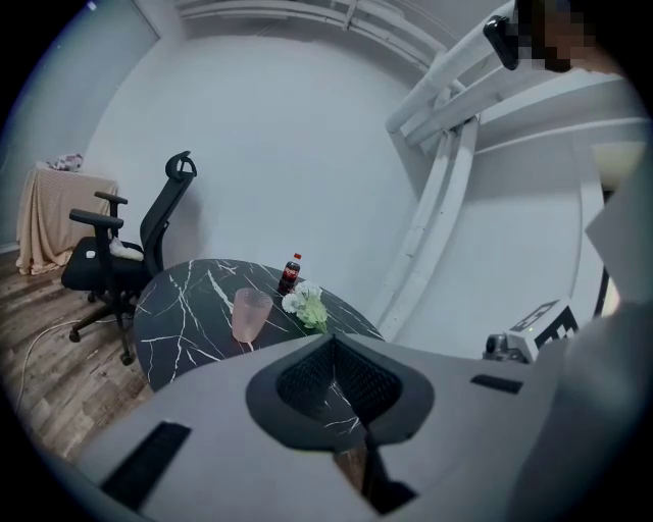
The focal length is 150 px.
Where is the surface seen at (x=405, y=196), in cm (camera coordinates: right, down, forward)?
(59.2, -48.4, 106.1)

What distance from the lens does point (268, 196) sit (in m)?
0.927

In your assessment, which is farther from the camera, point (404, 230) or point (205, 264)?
point (404, 230)

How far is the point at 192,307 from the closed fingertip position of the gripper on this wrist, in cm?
37.1

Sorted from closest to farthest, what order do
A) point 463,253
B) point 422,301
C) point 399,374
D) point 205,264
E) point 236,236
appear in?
point 399,374
point 205,264
point 463,253
point 422,301
point 236,236

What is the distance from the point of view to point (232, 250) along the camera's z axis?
3.124 ft

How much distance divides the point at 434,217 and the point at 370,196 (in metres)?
0.474

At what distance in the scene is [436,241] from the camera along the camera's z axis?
1.970 ft

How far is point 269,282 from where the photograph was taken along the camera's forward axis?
62.1 centimetres

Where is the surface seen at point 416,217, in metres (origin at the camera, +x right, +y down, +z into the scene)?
(0.493, -0.232, 0.774)

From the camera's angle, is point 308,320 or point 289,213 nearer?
point 308,320

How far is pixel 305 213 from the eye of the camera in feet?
3.227

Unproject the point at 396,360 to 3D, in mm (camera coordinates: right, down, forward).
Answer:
(35, 52, 67)

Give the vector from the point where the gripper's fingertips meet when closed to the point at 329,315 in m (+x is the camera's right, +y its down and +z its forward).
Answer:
(-0.006, 0.168, 0.468)

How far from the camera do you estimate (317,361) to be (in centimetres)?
8.3

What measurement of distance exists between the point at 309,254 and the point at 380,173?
773 mm

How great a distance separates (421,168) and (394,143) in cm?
31.0

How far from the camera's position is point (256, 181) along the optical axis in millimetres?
896

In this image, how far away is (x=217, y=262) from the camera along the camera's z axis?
0.554 metres

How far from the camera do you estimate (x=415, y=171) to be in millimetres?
1042

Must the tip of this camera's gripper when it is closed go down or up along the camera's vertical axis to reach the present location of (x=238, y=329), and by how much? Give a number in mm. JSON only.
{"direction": "down", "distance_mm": 89}

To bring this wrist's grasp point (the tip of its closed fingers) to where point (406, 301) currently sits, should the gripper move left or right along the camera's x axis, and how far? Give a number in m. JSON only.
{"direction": "right", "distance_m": 0.343}

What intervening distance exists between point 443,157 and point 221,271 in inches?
50.15

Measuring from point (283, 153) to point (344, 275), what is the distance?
0.947 m

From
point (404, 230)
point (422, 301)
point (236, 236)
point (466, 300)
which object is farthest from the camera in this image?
point (404, 230)

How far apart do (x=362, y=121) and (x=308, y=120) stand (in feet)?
1.313

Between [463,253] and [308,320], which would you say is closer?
[308,320]
